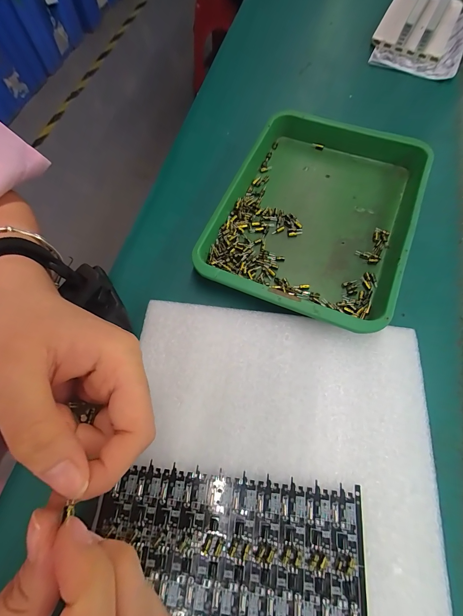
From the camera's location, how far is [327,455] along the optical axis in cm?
19.1

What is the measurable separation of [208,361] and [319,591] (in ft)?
0.499

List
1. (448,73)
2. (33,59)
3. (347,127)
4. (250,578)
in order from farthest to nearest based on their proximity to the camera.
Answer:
(33,59) > (448,73) > (347,127) > (250,578)

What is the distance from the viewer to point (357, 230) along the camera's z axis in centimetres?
26.3

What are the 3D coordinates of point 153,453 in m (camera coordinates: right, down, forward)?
(-0.054, 0.100, 0.192)

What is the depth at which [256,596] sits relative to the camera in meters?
0.163

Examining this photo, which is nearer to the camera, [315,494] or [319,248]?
[315,494]

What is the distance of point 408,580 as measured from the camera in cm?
16.6

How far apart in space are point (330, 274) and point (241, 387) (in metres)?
0.125

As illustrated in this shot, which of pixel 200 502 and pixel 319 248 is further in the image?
pixel 319 248

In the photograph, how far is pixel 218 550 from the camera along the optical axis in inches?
6.73

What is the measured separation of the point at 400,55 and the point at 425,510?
20.17 inches

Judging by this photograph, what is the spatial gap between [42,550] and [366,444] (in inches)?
7.31

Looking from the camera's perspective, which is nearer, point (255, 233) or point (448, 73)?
point (255, 233)

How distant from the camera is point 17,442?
9.7 centimetres

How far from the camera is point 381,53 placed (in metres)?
0.371

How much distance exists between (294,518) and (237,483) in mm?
40

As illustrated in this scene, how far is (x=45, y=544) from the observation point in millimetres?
94

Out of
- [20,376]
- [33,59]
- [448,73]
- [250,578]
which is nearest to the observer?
[20,376]

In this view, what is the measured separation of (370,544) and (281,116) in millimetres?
372

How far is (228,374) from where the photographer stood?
0.705ft

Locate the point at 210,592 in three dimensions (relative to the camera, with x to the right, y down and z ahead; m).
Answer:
(-0.012, 0.168, 0.165)

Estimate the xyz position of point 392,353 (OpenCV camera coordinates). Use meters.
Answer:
(0.125, 0.035, 0.216)
